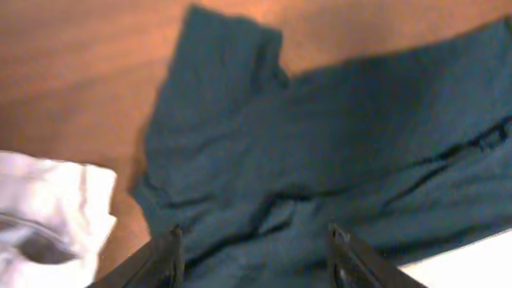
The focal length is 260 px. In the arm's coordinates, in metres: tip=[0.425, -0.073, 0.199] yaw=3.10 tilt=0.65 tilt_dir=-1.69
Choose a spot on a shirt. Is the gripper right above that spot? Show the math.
Shirt: pixel (320, 144)
Going straight down, the gripper lands at: (244, 207)
Error right in the picture ≈ 0.090 m
Error up in the picture ≈ 0.076 m
Picture right, in the arm's axes = (cos(yaw), sin(yaw)) = (cos(3.10), sin(3.10)) = (-0.999, 0.042)
Picture up, in the arm's axes = (-sin(yaw), cos(yaw)) = (-0.042, -0.999)
Move = error right × picture right + error up × picture up = 0.090 × (-0.999, 0.042) + 0.076 × (-0.042, -0.999) = (-0.093, -0.072) m
New position = tip + move = (0.425, -0.073) + (-0.093, -0.072) = (0.332, -0.145) m
Distance to move = √((-0.093)² + (-0.072)²) = 0.118 m
Lined up (within 0.02 m)? 0.118 ≥ 0.02, so no
